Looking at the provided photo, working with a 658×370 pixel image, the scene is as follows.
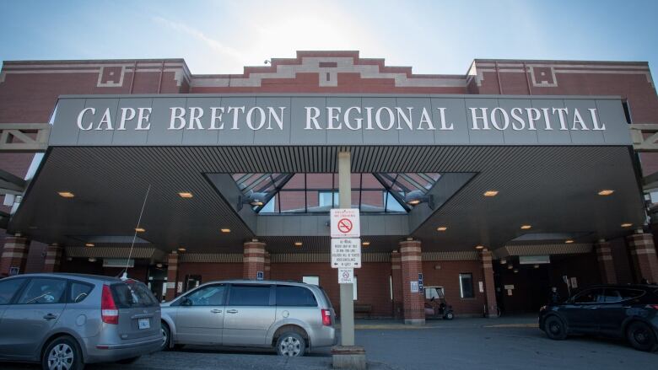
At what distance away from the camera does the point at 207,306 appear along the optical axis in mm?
9391

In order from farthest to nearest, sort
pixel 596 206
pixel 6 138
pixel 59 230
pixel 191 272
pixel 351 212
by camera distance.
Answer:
pixel 191 272
pixel 59 230
pixel 596 206
pixel 6 138
pixel 351 212

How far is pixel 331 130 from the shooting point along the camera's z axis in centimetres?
899

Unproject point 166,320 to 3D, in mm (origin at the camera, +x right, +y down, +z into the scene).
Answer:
(-3737, 3126, 9320)

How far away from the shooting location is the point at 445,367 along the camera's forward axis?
7.88 m

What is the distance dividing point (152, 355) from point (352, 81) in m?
21.2

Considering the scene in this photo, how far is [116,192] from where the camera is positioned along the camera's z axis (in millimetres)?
12547

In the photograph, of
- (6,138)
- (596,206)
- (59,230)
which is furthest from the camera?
(59,230)

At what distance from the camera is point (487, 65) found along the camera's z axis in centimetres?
2489

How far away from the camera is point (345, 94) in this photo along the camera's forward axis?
374 inches

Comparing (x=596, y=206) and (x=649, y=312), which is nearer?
(x=649, y=312)

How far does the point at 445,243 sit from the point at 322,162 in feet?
50.7

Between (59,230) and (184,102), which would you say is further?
(59,230)

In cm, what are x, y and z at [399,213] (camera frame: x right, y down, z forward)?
(350, 143, 2014)

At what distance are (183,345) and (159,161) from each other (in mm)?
4411

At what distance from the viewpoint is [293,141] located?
8.91 m

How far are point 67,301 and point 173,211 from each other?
920cm

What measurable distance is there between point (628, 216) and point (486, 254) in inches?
381

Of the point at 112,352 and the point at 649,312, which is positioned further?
the point at 649,312

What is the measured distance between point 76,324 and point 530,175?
11.0 meters

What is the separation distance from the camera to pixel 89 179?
1127 centimetres

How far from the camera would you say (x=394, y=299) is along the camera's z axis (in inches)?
965

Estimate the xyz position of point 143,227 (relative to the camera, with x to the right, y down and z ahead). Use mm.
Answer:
(-8280, 1924, 18109)
